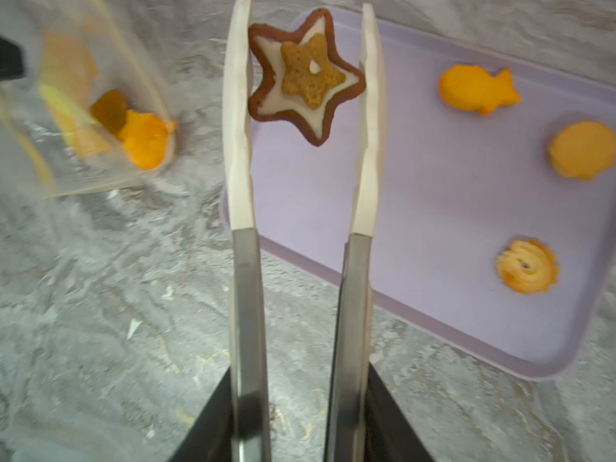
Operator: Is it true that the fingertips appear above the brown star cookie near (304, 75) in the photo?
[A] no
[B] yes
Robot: [A]
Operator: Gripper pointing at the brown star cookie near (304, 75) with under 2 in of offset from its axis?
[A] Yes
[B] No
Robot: [B]
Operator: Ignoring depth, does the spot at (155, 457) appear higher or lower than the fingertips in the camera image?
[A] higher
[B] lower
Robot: [B]
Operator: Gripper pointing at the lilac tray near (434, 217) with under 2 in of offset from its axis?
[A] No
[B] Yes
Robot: [A]
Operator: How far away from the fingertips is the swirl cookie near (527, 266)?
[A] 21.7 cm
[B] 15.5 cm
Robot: [A]
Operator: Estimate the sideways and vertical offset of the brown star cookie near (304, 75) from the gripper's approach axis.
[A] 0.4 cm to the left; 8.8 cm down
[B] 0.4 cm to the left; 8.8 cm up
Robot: [B]
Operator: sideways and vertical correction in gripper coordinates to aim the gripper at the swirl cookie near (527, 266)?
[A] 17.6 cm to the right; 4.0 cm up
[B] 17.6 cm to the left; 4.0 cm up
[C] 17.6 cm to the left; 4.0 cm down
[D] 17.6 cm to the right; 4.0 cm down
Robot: [D]
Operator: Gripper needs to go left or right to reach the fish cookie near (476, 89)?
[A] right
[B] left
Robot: [A]
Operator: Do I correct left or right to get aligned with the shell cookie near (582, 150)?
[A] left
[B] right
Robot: [B]
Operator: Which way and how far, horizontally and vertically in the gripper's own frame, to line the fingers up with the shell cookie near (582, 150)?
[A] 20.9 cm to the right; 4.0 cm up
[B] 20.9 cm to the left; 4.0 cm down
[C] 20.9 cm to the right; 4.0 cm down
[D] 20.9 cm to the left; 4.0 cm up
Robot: [A]
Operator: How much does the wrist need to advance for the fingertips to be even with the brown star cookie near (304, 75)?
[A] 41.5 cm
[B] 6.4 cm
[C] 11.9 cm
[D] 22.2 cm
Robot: [B]
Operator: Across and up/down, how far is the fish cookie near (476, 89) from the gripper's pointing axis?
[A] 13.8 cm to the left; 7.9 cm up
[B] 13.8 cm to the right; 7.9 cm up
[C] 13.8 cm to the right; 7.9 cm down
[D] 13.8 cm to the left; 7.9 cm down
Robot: [B]
